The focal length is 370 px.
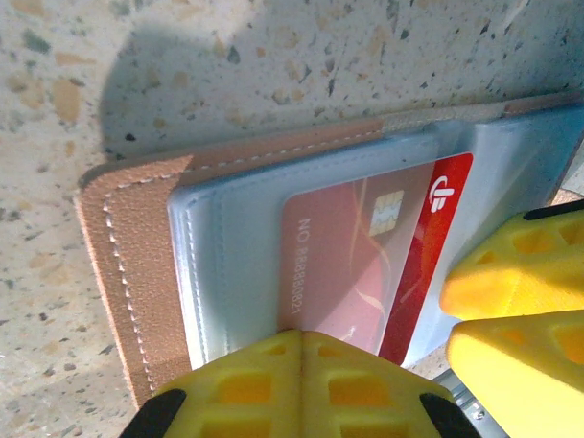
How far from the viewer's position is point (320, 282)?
0.084 m

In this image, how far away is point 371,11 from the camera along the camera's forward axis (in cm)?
6.7

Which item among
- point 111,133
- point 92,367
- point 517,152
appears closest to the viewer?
point 111,133

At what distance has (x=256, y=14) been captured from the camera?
5.7 centimetres

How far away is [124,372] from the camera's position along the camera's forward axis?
80mm

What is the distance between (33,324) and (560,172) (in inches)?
6.18

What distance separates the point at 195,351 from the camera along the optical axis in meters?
0.077

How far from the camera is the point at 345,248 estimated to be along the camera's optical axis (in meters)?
0.083

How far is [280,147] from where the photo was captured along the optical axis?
0.067 metres

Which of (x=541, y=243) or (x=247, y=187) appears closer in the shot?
(x=247, y=187)

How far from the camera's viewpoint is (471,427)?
0.055 metres

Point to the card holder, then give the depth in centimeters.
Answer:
(133, 244), 6.1 centimeters

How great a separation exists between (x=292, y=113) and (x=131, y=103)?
1.10 inches

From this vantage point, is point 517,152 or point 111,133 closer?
point 111,133

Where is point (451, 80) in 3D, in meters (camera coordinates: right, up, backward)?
(0.038, 0.033, -0.088)

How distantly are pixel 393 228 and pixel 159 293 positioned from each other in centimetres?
5.3

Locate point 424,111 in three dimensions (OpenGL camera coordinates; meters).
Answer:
(0.031, 0.025, -0.087)

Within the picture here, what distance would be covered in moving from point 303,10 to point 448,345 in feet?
0.297
